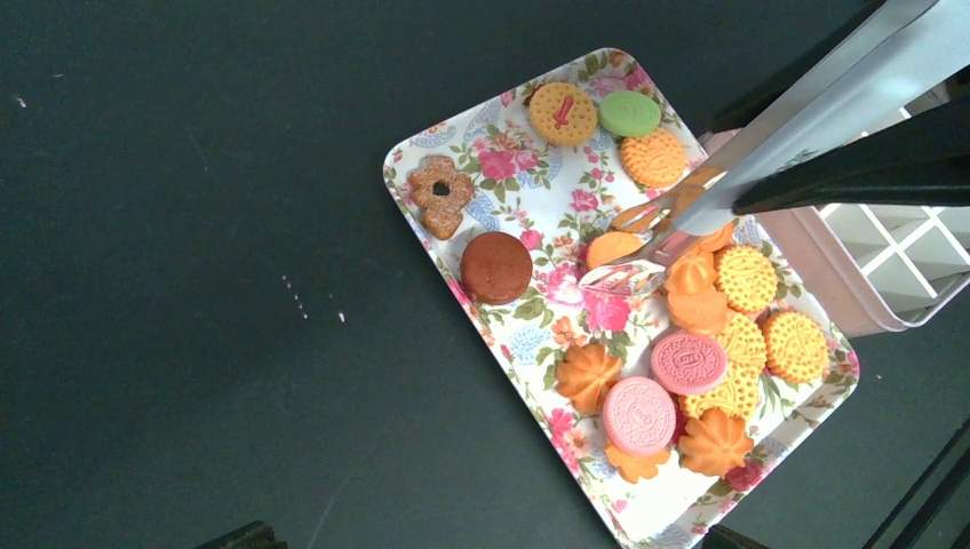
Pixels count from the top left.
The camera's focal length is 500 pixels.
true width of the orange cookie at column 564, row 119 (m): 0.048
d(the flower-patterned rectangular tray at column 554, row 191, the orange cookie at column 564, row 119) (m): 0.050
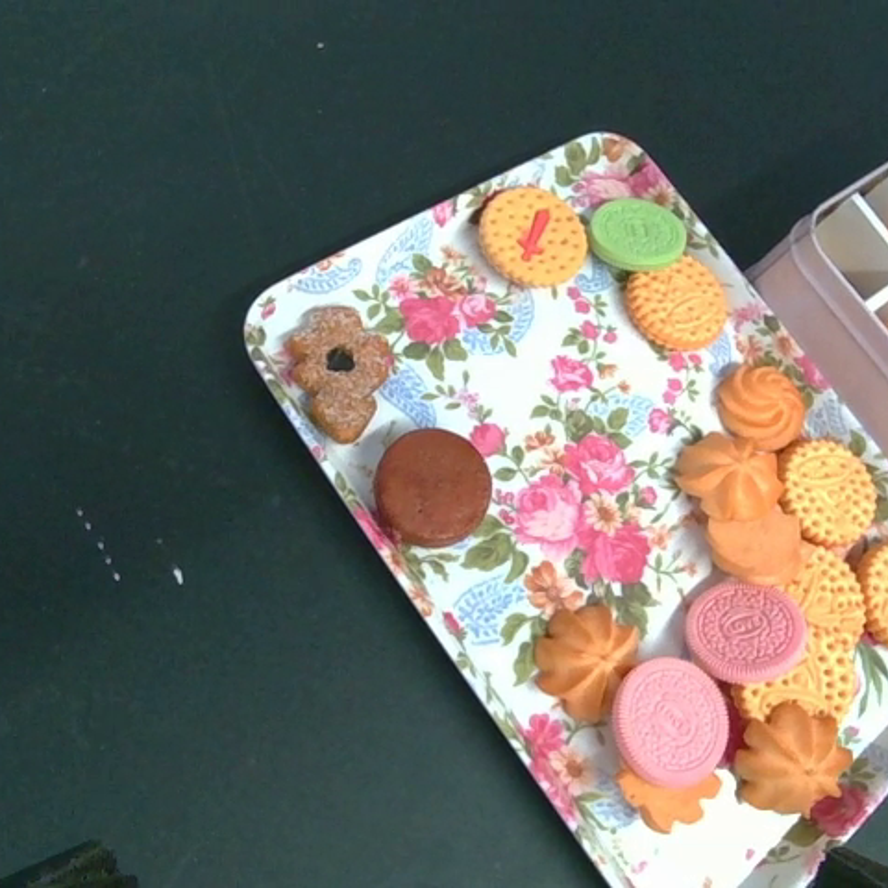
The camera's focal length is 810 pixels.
d(the orange cookie at column 528, row 226, the flower-patterned rectangular tray at column 528, row 369) (m): 0.063
